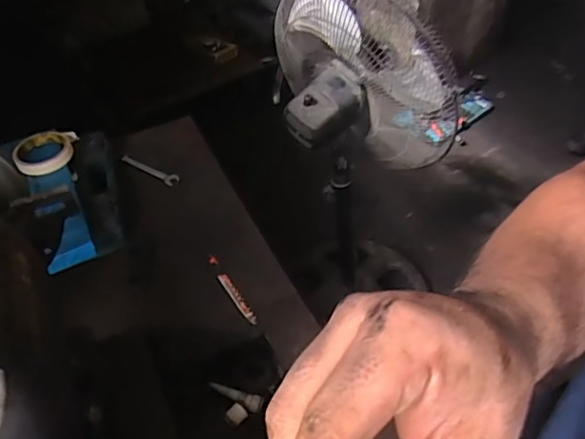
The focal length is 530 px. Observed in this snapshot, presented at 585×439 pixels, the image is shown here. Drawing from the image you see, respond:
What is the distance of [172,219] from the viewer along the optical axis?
90.0 centimetres

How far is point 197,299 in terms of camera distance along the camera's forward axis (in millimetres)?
772

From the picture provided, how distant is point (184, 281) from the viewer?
797mm

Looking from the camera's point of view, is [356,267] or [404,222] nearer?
[356,267]

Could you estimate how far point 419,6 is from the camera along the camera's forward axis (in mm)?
2075

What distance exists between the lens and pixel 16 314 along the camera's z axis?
0.815 ft

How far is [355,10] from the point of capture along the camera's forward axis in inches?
41.46

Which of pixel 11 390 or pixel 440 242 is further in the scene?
pixel 440 242

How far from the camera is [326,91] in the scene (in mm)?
1103

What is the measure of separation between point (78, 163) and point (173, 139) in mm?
185

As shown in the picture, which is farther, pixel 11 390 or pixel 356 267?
pixel 356 267

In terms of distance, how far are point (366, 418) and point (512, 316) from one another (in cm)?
9.7

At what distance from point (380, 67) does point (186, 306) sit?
2.097 feet

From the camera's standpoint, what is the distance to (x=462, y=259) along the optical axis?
1790 mm

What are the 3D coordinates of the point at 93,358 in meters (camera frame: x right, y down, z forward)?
(-0.142, 0.099, 0.382)

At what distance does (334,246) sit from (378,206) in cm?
40.3

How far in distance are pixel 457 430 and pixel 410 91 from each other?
98.1 centimetres

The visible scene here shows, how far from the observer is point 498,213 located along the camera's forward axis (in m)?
1.926

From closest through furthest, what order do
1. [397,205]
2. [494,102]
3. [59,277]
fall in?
[59,277] < [397,205] < [494,102]

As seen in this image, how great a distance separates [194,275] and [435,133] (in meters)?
1.653

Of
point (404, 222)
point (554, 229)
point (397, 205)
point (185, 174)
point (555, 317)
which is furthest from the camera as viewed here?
point (397, 205)

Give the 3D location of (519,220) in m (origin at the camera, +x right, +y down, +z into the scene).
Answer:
(0.143, 0.001, 0.338)

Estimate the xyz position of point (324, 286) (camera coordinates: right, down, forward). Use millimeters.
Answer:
(99, 208, 1658)
